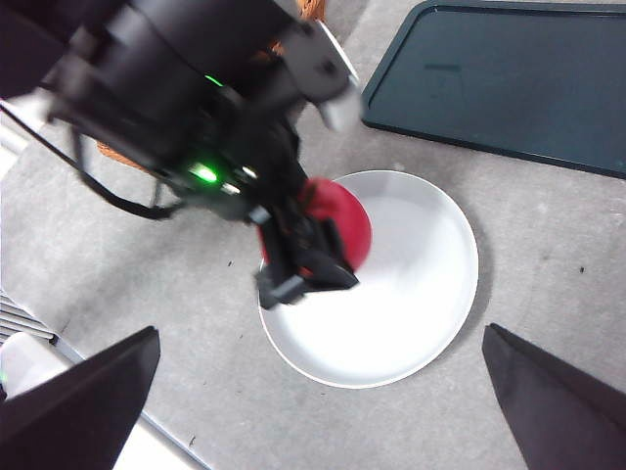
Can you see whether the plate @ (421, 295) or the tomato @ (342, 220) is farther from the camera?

the plate

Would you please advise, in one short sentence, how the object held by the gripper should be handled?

Hold it gently and lower it slowly so it isn't squashed or dropped.

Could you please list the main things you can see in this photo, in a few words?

Robot gripper, red round object, white plate, dark tray

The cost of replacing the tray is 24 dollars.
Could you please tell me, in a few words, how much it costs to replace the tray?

24 dollars

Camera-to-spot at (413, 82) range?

0.441 meters

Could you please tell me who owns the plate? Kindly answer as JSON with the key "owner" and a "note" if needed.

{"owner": null, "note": "The photo can't show who owns the plate."}

